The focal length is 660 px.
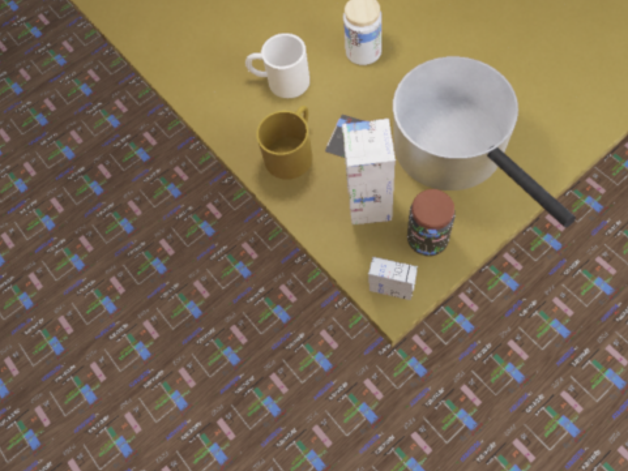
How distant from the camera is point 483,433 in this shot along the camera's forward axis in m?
1.64

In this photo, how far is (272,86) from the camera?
1.23 meters

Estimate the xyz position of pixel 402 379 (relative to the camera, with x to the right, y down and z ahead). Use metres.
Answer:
(0.228, 0.367, 1.708)

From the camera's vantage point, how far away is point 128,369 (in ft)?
5.83

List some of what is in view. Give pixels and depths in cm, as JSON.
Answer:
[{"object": "mug", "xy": [286, 138], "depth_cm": 119.6}, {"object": "jar", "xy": [362, 30], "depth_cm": 116.1}, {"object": "box", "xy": [370, 171], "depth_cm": 95.6}]

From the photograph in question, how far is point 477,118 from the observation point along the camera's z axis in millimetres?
1180

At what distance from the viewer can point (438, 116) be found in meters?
1.19

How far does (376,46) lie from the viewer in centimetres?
121.4

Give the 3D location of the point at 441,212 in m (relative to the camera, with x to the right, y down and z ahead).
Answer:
(0.192, -0.036, 0.986)

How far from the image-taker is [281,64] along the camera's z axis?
4.127 ft

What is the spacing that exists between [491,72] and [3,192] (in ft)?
5.19

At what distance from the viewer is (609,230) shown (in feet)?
5.98
